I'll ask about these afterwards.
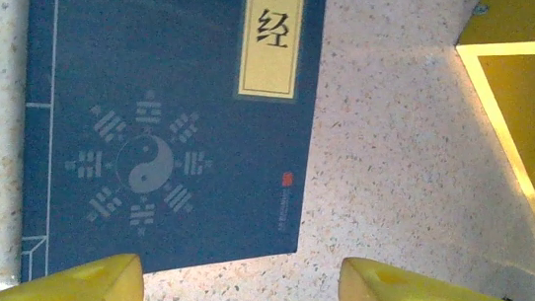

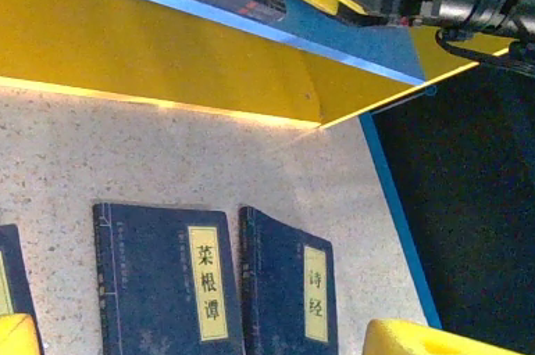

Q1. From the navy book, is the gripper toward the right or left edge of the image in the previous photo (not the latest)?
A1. Right

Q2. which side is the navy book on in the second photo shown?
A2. Left

